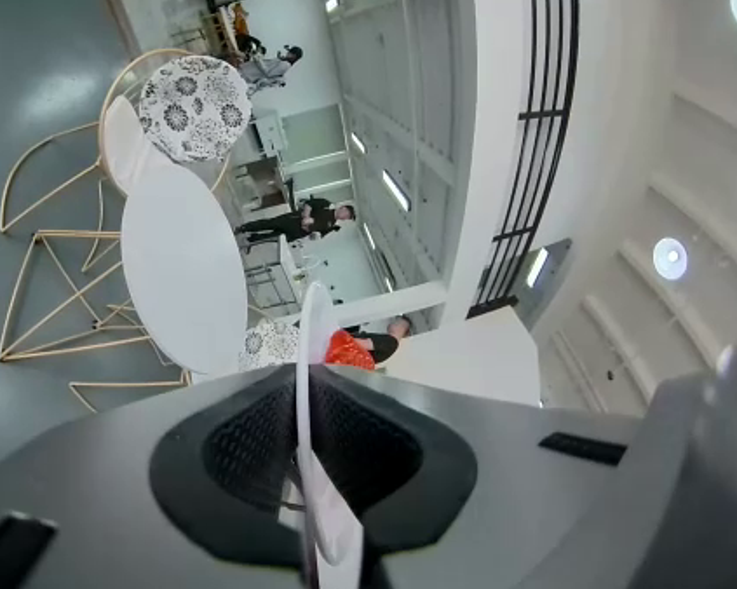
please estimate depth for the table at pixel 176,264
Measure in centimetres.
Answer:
approx. 41.5 cm
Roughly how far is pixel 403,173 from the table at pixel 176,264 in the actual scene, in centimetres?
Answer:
approx. 443.7 cm
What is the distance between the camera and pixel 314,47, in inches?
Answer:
approx. 152.0 in
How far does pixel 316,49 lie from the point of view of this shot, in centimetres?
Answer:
approx. 389.7 cm
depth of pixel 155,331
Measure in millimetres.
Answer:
approx. 318 mm
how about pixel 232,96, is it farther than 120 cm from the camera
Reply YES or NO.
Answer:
NO
